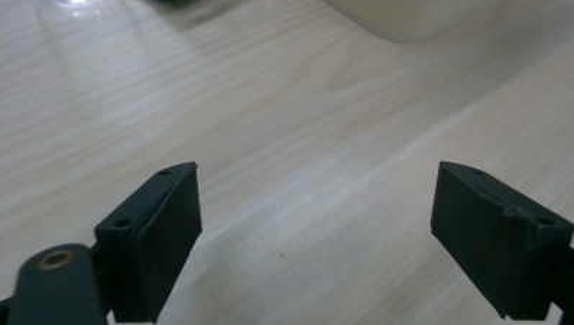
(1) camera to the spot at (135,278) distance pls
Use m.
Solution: Somewhere near 0.065 m.
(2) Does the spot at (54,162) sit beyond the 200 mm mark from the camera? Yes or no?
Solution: no
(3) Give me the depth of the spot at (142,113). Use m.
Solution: Estimated at 0.154 m.
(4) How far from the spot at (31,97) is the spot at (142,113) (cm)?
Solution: 5.7 cm
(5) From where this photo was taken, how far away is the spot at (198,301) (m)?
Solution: 0.113 m, roughly.
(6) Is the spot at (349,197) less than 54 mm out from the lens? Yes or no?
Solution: no
